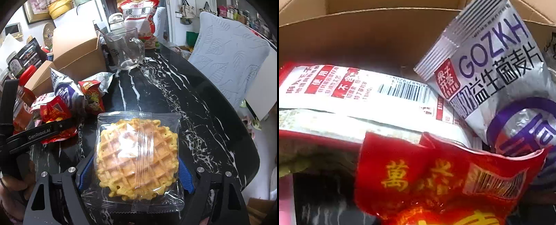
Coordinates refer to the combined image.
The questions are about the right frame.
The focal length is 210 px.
**Question:** From the camera, how far is point (x=457, y=188)?
**Answer:** 8.7 centimetres

**Question:** Tell me the distance between the camera and the open cardboard box seen at (x=351, y=24).
**Answer:** 12.2 centimetres

**Question:** In three-dimensional space, how far apart are the open cardboard box seen at (x=351, y=24) and point (x=403, y=15)?
**Answer:** 3.2 centimetres

**Question:** Farther one, point (x=403, y=15) or point (x=391, y=52)?
**Answer:** point (x=391, y=52)

**Question:** I need to know which of point (x=376, y=88) and point (x=509, y=25) is farther from the camera.
**Answer:** point (x=376, y=88)

**Question:** What is the direct line distance between point (x=391, y=52) and point (x=457, y=188)?
**Answer:** 10.4 centimetres

